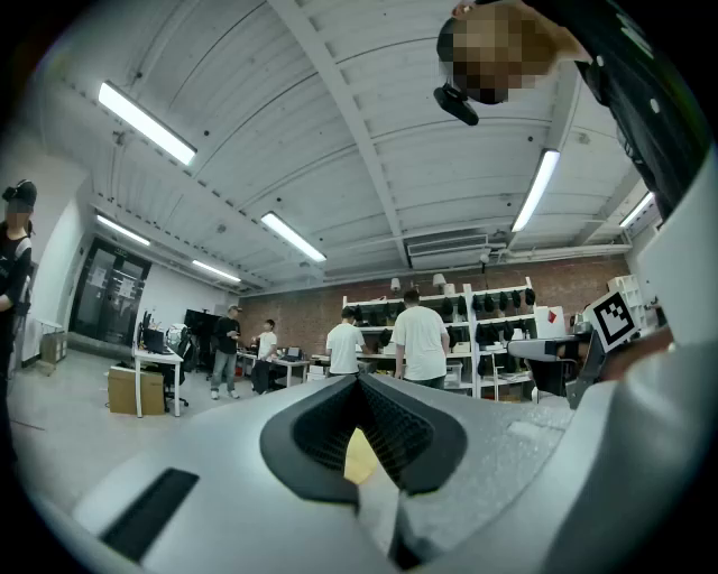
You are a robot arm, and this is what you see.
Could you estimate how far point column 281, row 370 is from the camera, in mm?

about 3490 millimeters

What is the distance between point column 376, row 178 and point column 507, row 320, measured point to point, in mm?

about 2518 millimeters

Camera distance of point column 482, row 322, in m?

about 2.084 meters

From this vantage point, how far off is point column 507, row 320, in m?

about 1.932 meters

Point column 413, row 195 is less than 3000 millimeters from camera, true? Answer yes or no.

yes

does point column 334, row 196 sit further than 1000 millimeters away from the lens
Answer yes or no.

yes

